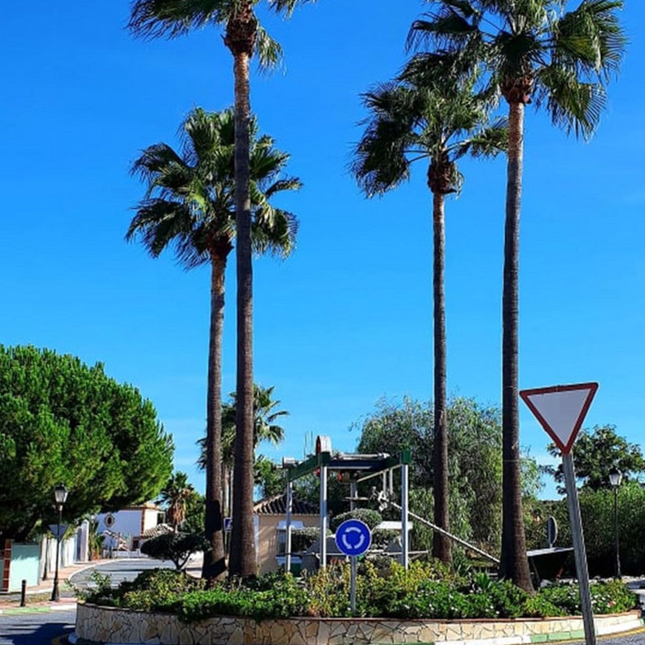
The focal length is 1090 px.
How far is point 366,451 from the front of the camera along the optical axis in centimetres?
4910

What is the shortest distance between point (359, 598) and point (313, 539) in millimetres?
23083

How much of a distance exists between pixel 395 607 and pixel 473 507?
2729cm

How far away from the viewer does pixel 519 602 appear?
788 inches

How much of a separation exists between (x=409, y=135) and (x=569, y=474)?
790 inches

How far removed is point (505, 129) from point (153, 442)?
29758 millimetres

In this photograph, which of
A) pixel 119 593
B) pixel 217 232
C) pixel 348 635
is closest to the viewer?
pixel 348 635

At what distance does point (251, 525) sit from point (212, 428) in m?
4.77

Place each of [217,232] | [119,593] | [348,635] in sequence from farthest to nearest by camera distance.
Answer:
[217,232]
[119,593]
[348,635]

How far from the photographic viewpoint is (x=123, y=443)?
52.3 metres

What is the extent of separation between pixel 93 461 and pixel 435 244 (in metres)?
25.7

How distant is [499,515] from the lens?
46.2 metres

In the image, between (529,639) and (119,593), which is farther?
(119,593)

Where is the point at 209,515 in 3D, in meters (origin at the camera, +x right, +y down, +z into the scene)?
(-2.61, 4.45, 25.24)

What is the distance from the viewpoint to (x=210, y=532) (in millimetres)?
25114

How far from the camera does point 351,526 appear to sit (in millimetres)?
18226

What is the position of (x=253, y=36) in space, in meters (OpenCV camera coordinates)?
(-1.51, -6.27, 23.95)

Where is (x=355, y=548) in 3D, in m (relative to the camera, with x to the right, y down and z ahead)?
(0.55, 3.78, 18.21)

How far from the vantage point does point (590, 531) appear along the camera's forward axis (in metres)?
48.9

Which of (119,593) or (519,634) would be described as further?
(119,593)

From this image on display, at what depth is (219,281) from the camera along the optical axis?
28289 mm

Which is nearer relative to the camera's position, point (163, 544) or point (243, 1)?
point (243, 1)

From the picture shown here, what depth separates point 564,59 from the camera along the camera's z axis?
916 inches
